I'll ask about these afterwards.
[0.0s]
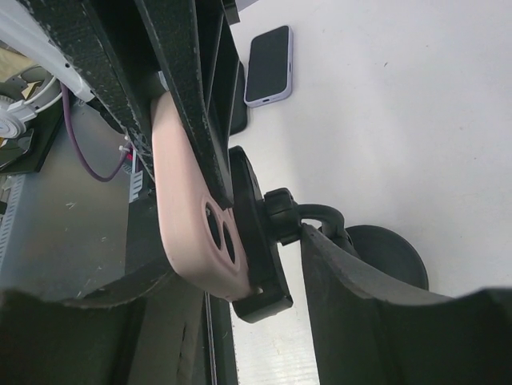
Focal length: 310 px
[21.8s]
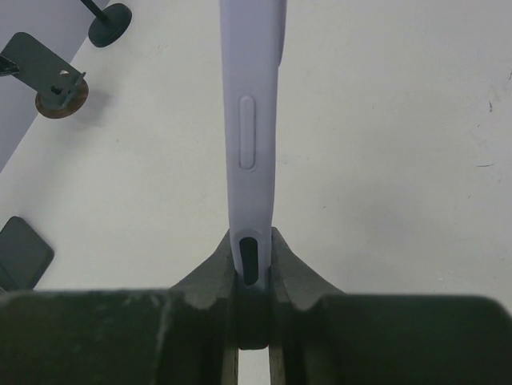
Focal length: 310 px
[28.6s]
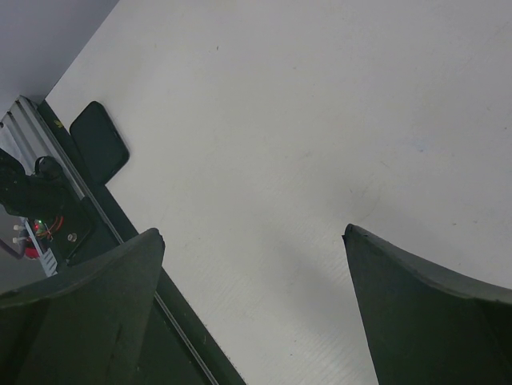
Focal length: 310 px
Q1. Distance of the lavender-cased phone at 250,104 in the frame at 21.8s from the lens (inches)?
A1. about 2.7 inches

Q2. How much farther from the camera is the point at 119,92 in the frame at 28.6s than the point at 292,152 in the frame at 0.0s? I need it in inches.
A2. 4.4 inches

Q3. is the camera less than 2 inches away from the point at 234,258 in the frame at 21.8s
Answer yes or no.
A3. no

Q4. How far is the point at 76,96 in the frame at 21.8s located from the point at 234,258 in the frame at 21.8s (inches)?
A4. about 21.6 inches

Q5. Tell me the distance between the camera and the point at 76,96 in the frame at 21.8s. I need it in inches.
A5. about 20.4 inches

